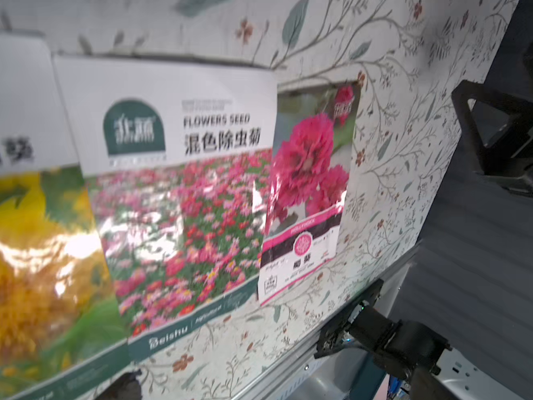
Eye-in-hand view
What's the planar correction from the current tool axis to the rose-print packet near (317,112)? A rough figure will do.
Translate 0.04 meters right and 0.07 meters up.
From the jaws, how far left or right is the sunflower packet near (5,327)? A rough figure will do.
Probably 0.12 meters left.
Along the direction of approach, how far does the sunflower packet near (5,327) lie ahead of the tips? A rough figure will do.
Around 0.03 meters to go.
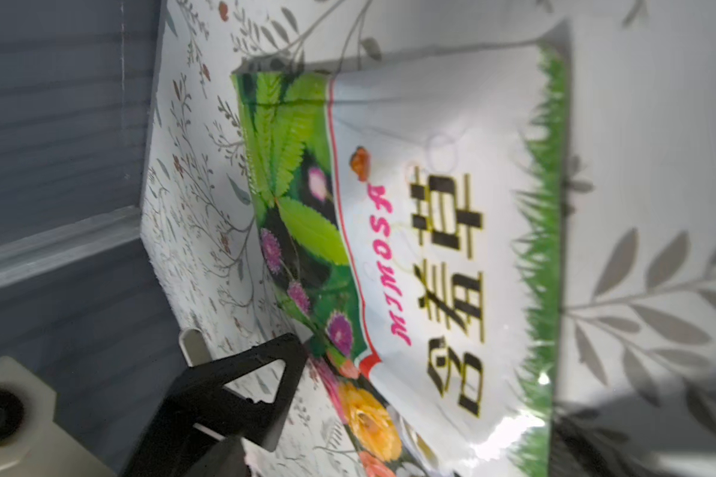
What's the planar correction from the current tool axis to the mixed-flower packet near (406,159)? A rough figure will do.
Translate 0.00 meters right and 0.06 meters up.
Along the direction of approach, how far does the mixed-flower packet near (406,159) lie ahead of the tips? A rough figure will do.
Around 0.03 meters to go.
